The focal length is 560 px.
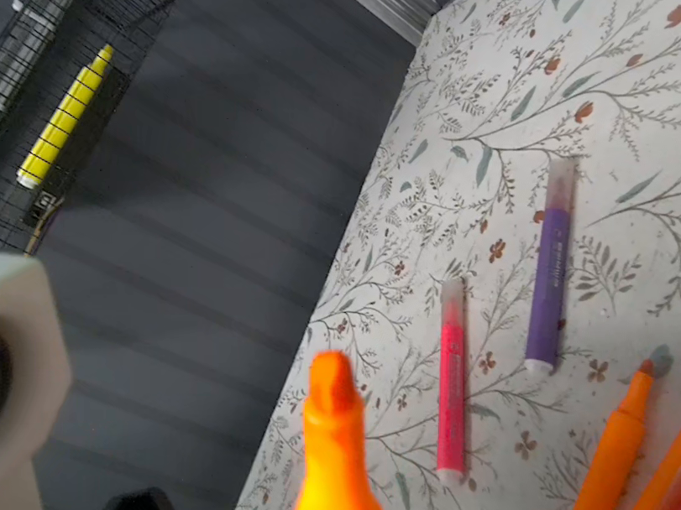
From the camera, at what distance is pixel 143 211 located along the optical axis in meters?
0.623

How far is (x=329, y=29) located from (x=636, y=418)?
0.610 m

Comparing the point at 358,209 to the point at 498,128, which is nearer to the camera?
the point at 498,128

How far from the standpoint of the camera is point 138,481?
60.4cm

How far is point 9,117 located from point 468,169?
442 mm

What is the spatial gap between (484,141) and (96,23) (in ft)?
1.375

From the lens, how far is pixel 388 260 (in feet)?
1.753

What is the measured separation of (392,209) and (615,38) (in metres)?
0.262

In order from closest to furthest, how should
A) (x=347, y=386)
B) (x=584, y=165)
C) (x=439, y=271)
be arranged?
(x=347, y=386) → (x=584, y=165) → (x=439, y=271)

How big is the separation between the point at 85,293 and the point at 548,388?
1.563 ft

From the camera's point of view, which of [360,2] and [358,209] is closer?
[358,209]

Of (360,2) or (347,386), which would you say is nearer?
(347,386)

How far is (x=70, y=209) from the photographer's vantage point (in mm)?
596

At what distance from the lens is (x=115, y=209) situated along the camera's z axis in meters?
0.612

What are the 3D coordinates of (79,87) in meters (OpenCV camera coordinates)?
(-0.203, -0.123, 0.462)

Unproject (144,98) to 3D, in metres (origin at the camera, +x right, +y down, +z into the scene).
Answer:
(-0.209, -0.159, 0.631)

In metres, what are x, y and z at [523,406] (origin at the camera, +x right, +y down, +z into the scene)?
(0.103, 0.079, 0.308)

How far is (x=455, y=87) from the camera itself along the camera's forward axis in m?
0.568

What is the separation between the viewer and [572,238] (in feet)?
1.079

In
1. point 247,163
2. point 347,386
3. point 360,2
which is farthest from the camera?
point 360,2

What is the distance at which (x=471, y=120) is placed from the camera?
0.511 metres

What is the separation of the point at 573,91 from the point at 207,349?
450 mm

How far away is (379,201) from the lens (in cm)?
61.8
